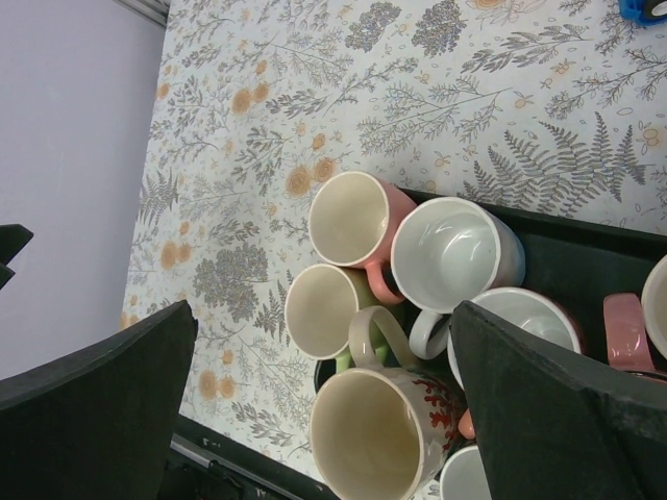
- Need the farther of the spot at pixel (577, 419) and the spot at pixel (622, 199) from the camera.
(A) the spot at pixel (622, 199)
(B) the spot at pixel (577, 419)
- A
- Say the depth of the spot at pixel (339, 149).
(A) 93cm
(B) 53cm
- B
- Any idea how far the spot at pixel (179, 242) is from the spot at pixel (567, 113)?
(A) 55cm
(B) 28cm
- A
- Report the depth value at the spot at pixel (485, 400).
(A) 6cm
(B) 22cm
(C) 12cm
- C
